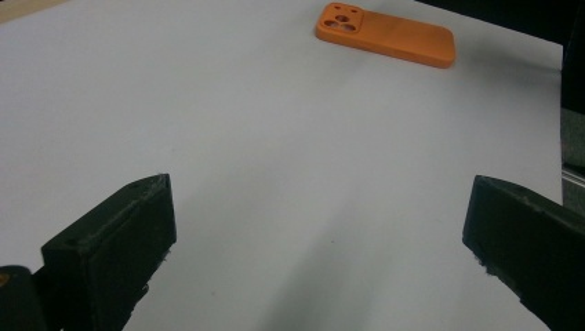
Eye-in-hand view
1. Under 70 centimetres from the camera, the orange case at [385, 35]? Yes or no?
yes
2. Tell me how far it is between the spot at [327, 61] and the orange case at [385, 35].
8 centimetres
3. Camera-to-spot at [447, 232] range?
20 centimetres
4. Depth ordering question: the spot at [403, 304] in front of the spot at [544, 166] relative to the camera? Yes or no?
yes
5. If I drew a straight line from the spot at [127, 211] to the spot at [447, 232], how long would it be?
19 centimetres
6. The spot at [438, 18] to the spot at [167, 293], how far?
44 centimetres
